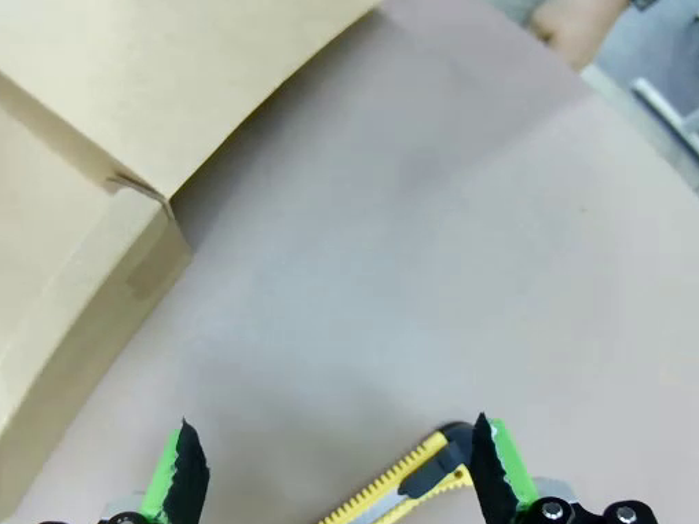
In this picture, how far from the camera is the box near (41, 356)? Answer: About 145 millimeters.
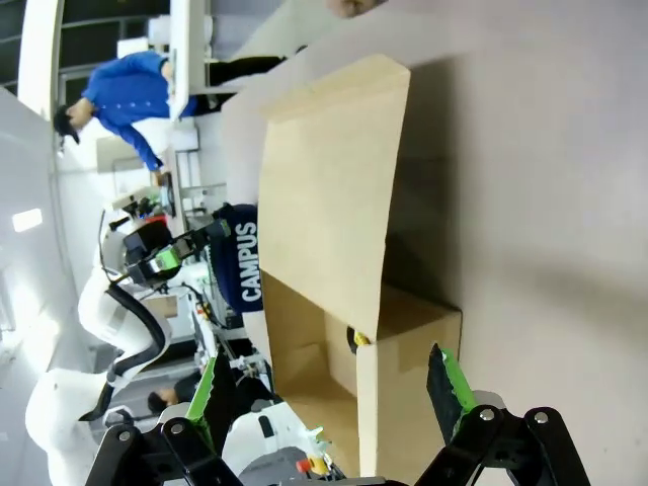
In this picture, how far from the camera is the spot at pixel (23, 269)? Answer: About 3000 millimeters.
